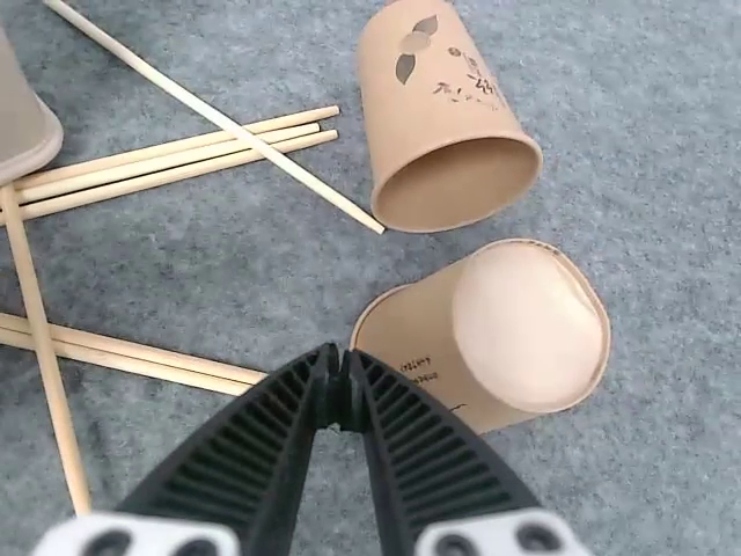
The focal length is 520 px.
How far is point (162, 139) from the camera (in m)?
0.24
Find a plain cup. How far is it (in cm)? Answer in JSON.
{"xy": [498, 349], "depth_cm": 15.2}
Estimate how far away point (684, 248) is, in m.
0.29
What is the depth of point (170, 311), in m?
0.22
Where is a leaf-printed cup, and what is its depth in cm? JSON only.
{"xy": [446, 116], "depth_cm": 20.0}
